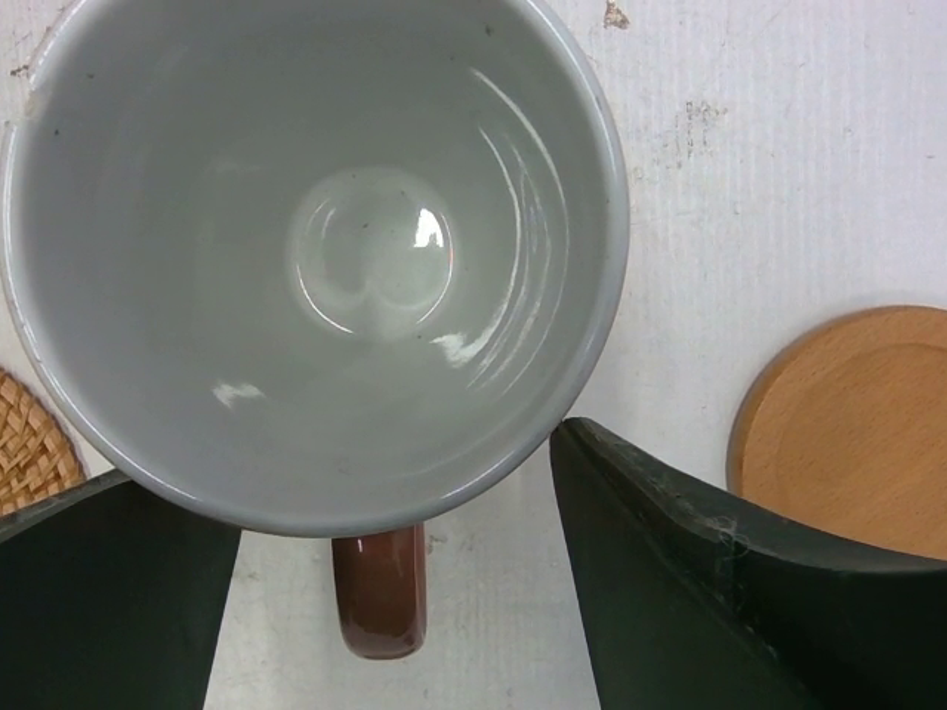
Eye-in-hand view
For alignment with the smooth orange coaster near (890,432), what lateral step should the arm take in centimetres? 13.8 right
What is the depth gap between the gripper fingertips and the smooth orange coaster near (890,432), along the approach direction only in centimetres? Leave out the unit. 1.6
